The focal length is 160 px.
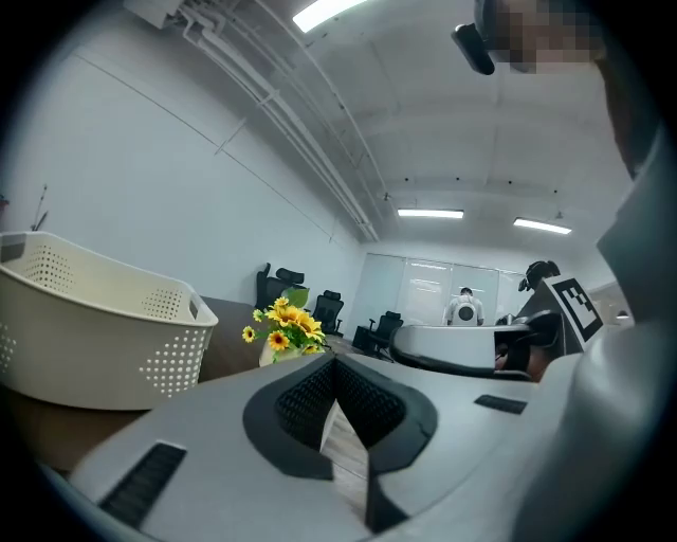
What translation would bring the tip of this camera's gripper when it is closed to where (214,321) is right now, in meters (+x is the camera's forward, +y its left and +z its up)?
(0.075, 0.180, -0.016)

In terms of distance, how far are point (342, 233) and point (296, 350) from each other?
11.152 feet

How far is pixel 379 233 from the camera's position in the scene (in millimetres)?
4215

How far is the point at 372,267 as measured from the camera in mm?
4037

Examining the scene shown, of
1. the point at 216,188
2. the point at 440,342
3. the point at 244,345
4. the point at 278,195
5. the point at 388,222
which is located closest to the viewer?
the point at 440,342

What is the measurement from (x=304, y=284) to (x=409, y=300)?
2346mm

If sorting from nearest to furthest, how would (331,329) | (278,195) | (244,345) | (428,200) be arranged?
(244,345)
(278,195)
(331,329)
(428,200)

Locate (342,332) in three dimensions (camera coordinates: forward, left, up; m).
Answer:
(3.870, -0.111, -1.557)

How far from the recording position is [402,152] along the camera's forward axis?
241.2 cm

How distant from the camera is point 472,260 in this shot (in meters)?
2.95

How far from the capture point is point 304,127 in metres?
1.51

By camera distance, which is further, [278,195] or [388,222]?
[388,222]

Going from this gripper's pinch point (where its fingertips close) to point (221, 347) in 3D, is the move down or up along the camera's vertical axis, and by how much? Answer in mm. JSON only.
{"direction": "down", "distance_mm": 148}

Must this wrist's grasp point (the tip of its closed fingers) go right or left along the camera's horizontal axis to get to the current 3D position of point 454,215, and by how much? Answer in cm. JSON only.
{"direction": "right", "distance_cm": 198.1}

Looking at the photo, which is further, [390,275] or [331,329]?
[390,275]

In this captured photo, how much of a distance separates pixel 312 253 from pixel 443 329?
2814mm

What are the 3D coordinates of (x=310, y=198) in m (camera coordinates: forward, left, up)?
(2.616, 0.474, 1.265)

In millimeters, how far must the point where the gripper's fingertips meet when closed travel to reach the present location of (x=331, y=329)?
2721

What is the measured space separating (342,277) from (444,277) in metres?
2.35

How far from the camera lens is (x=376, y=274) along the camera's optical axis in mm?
3942

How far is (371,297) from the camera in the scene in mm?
3819

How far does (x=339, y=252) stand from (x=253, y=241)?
1.98 m

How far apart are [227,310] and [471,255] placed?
4254 mm

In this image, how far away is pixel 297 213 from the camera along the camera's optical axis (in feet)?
8.00

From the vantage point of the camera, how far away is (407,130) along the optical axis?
1965 mm

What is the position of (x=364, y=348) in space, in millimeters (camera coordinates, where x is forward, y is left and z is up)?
(3151, -561, -1638)

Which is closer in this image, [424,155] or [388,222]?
[424,155]
